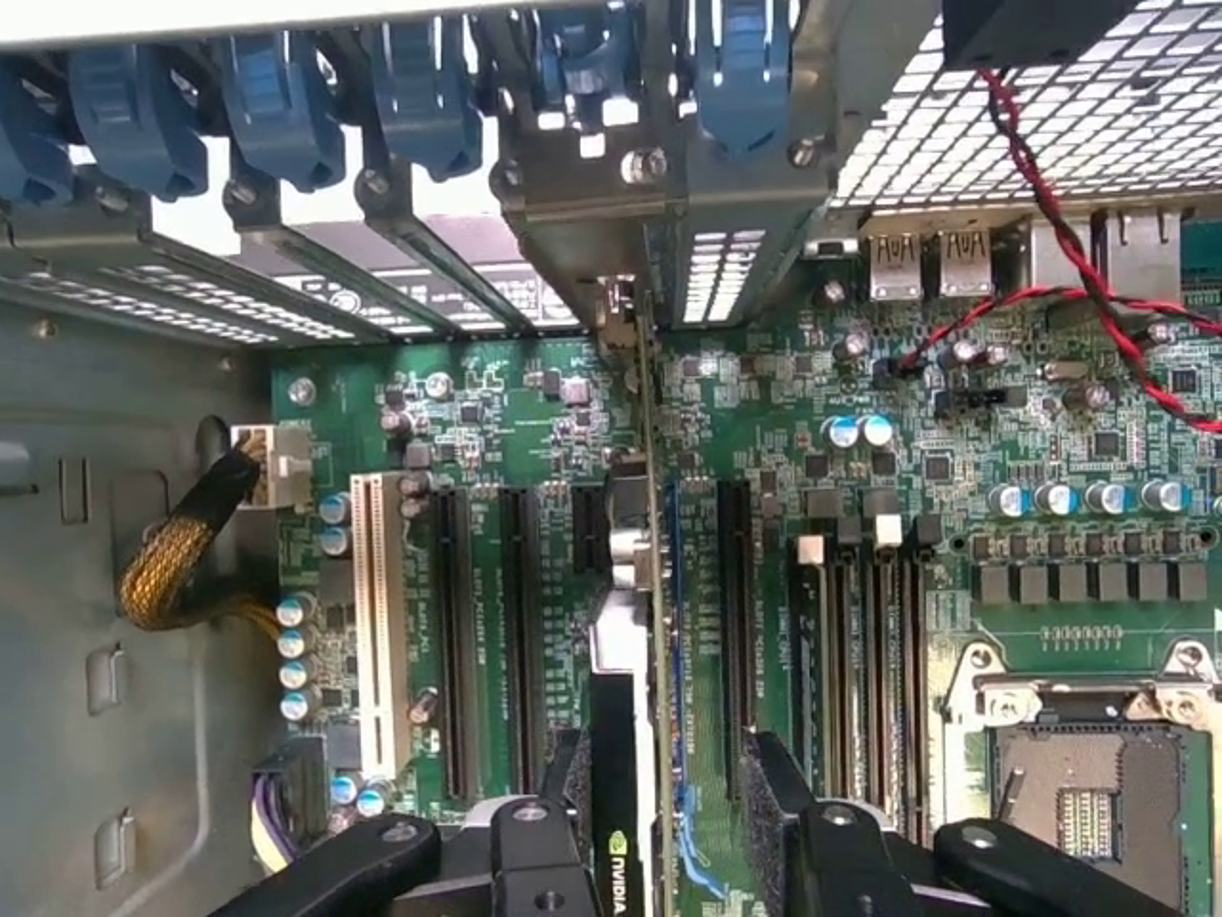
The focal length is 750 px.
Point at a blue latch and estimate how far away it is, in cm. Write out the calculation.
Pixel: (134, 113)
Opposite edges: (84, 138), (190, 106)
Apparent size = sqrt((190 - 84)**2 + (138 - 106)**2) = 111 px
Physical size ~ 1.4 cm
Depth = focal length * physical size / apparent size = 750 * 1.4 / 111 = 9.5 cm
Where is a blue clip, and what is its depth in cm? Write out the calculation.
Pixel: (287, 128)
Opposite edges: (229, 124), (331, 98)
Apparent size = sqrt((331 - 229)**2 + (124 - 98)**2) = 105 px
Physical size ~ 1.3 cm
Depth = focal length * physical size / apparent size = 750 * 1.3 / 105 = 9.3 cm
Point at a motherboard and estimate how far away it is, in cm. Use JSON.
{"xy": [944, 574], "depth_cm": 21.1}
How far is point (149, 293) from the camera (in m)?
0.145
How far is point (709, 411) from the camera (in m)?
0.215
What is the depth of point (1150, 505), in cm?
20.4
